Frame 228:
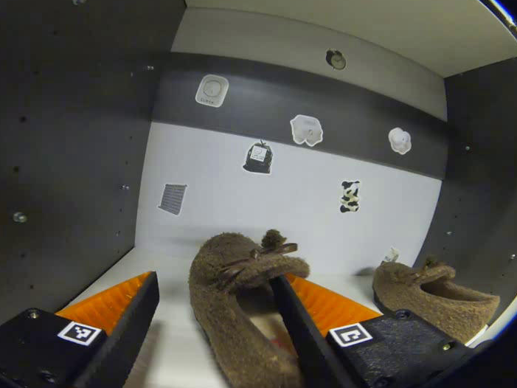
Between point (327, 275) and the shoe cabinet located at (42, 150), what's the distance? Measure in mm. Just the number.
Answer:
377
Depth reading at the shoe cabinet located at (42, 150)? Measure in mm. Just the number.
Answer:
92
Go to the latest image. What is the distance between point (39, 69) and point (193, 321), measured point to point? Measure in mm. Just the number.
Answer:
248
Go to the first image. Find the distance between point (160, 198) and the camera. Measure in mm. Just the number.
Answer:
284
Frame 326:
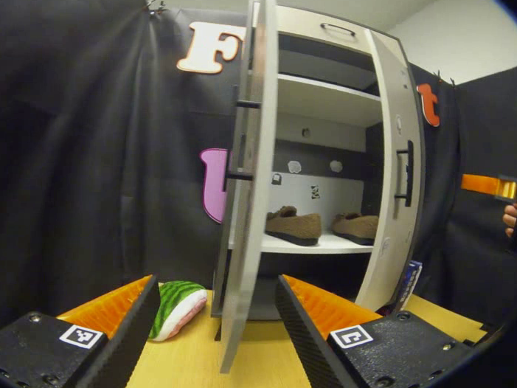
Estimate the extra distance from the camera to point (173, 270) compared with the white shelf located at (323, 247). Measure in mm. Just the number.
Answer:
265
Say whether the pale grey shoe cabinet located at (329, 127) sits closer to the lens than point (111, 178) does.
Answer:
no
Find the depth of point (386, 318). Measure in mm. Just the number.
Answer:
79
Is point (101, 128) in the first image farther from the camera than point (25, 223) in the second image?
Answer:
no
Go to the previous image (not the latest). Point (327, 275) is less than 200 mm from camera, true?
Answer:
no
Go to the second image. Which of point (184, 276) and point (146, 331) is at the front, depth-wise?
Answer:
point (146, 331)
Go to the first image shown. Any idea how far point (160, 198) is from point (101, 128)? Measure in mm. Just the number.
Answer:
146
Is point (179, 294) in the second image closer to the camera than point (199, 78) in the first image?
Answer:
no
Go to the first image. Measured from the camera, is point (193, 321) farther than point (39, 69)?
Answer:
yes
